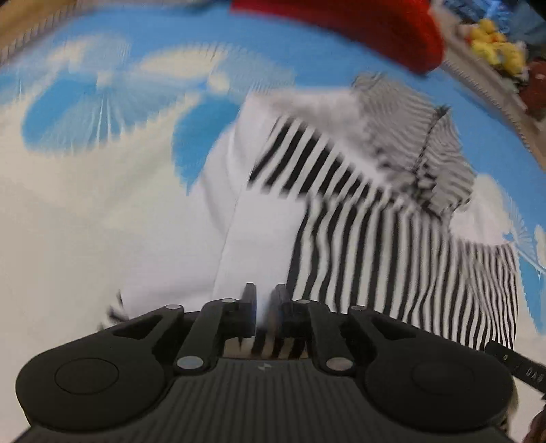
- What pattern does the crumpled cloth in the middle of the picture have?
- It has irregular black and white stripes, like a zebra print.
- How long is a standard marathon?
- A standard marathon is about 42.2 kilometres, or 26.2 miles, long.
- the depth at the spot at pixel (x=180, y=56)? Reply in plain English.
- The depth of the spot at pixel (x=180, y=56) is 0.327 metres.
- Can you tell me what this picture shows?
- A black gripper is held over crumpled black and white striped fabric lying on patterned blue and cream bedding, with something red at the top.
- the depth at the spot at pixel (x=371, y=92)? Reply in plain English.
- The distance from the camera to the spot at pixel (x=371, y=92) is 0.288 metres.
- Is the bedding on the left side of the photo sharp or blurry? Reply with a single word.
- Blurry
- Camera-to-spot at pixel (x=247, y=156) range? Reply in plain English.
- Measured from the camera, the spot at pixel (x=247, y=156) is 0.232 metres away.
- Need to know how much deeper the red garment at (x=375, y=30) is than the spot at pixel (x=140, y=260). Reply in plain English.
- The depth offset of the red garment at (x=375, y=30) relative to the spot at pixel (x=140, y=260) is 0.252 metres.
